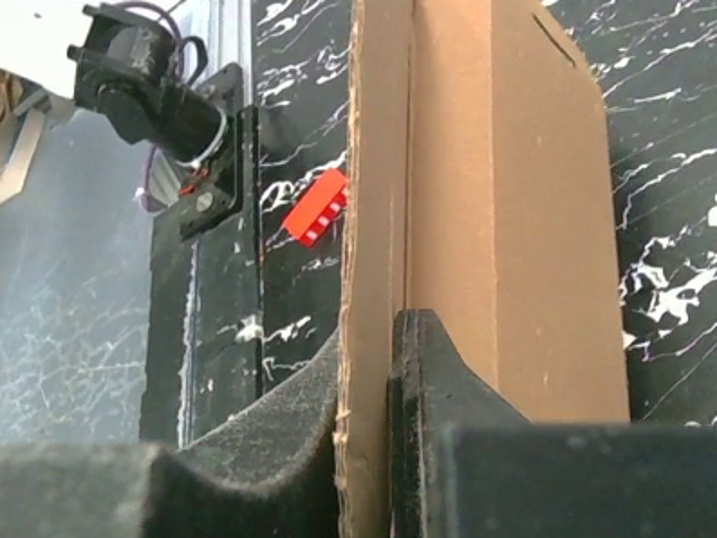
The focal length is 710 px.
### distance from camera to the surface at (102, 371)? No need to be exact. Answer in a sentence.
Its depth is about 64 centimetres.

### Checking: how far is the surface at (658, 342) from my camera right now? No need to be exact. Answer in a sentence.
It's about 34 centimetres away.

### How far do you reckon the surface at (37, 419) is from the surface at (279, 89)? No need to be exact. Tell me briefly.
37 centimetres

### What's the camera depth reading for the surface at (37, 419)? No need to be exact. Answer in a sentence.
I'd say 68 centimetres.

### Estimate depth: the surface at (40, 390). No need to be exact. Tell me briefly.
69 centimetres, roughly.

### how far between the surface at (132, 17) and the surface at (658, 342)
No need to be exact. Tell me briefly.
About 49 centimetres.

